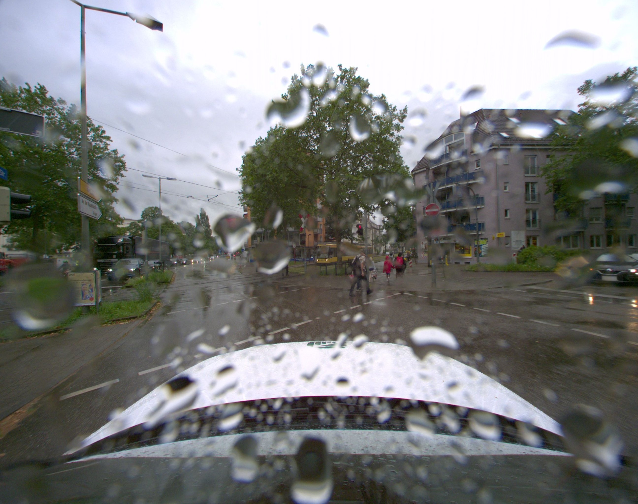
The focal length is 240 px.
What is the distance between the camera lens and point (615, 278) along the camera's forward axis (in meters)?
9.77

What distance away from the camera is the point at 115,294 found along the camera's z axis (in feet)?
23.5

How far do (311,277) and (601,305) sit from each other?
1337cm

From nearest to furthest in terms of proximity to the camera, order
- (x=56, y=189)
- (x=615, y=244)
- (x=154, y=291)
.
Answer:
(x=154, y=291) → (x=615, y=244) → (x=56, y=189)

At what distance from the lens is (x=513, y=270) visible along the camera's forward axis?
1693 cm

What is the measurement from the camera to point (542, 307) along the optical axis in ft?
20.6

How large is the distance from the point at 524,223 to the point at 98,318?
32351 mm

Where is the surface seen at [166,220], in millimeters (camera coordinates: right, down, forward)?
(-42934, -8074, 65139)

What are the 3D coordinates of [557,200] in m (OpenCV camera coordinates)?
(20.76, -4.37, 21.21)

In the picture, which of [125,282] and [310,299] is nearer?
[310,299]

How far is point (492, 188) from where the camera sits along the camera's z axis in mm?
24475

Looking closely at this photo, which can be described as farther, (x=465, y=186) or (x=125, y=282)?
(x=125, y=282)

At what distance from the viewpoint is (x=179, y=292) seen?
38.5ft

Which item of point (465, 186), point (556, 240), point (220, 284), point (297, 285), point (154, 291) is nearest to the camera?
point (154, 291)

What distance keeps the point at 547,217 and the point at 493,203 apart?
5.79 meters

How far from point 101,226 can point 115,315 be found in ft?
82.3

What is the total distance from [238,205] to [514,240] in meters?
33.7

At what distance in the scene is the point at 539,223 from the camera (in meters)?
24.7

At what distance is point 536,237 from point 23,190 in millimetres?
45041

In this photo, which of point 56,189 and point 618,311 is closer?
point 618,311

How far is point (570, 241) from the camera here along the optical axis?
2468cm

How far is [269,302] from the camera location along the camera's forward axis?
8156 millimetres

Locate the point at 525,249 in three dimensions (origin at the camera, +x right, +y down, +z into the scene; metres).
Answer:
(16.56, -0.10, 19.58)
